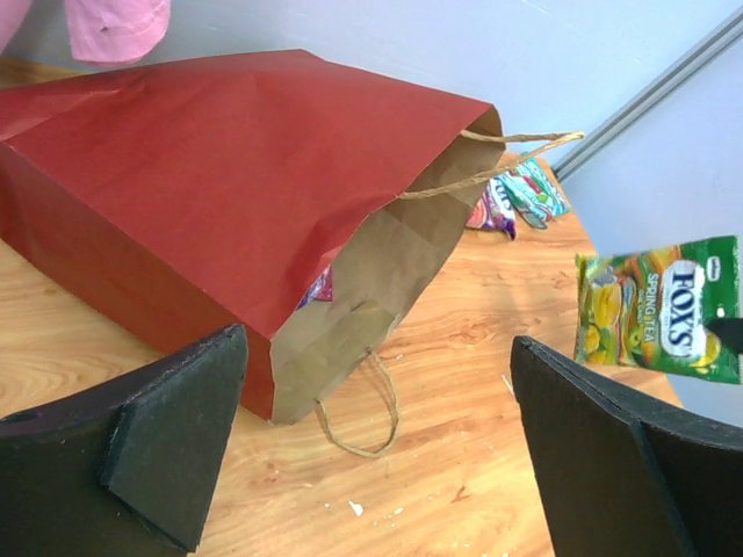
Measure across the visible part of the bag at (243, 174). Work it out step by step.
Actual span ≈ 33.2 cm
Edge pixels: (91, 75), (423, 291)
Span in the image = √((423 − 91)² + (291 − 75)²) = 396 px
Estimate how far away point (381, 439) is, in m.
0.432
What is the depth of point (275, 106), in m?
0.305
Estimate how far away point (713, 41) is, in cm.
71.8
